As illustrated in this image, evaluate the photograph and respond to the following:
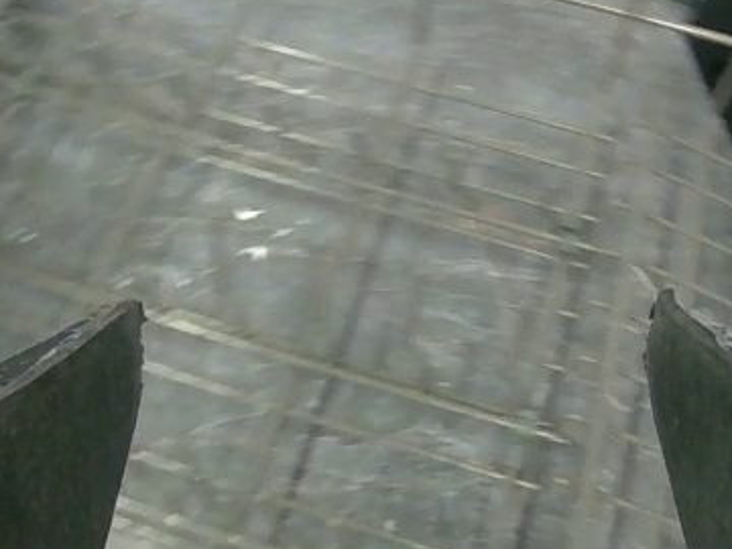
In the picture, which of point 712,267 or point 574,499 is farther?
point 712,267

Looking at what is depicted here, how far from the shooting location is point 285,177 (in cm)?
50.0

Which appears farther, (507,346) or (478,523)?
(507,346)

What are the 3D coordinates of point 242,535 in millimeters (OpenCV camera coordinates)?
(-56, 120, 416)

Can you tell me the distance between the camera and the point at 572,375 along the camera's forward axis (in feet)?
1.482

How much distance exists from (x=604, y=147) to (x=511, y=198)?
0.227ft

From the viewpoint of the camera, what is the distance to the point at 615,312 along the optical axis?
467 millimetres

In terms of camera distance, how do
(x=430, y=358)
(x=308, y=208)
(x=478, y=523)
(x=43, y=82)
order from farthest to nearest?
(x=43, y=82)
(x=308, y=208)
(x=430, y=358)
(x=478, y=523)

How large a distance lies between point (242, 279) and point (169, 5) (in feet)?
0.663

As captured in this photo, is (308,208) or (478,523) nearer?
(478,523)

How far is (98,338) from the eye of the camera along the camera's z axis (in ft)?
0.423

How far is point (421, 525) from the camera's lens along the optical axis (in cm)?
41.9

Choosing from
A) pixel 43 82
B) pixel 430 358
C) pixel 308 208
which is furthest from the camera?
pixel 43 82

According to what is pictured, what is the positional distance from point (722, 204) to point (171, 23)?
1.157 ft

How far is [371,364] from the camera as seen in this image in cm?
45.2

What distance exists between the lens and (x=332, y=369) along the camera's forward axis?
1.479 feet

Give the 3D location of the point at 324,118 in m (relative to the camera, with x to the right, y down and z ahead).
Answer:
(-0.024, -0.093, 0.519)

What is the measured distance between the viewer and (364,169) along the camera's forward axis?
504mm

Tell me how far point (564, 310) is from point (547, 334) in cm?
1.7

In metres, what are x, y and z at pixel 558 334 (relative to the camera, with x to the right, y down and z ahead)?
(0.101, 0.031, 0.461)

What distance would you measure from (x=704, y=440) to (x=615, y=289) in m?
0.364

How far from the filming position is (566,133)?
1.699ft

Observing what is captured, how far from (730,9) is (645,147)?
9.5 cm
